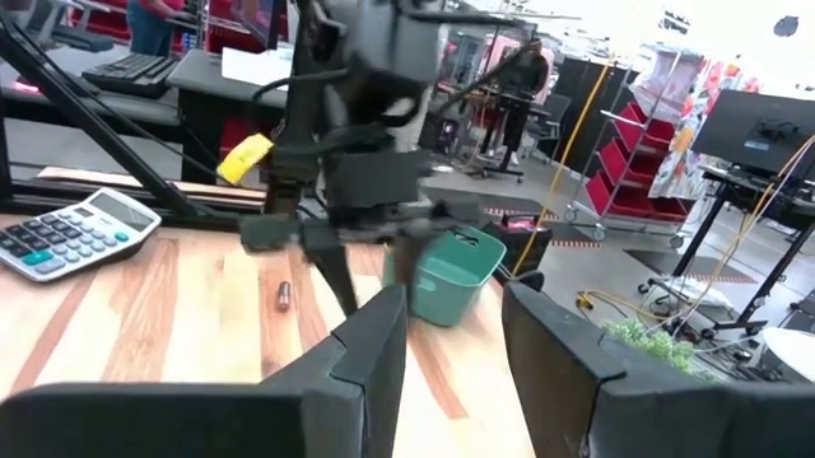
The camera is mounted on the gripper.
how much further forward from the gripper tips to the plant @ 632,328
Around 10.4 inches forward.
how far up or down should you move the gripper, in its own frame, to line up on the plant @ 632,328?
It's 7.4 inches down.
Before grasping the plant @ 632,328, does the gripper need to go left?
no
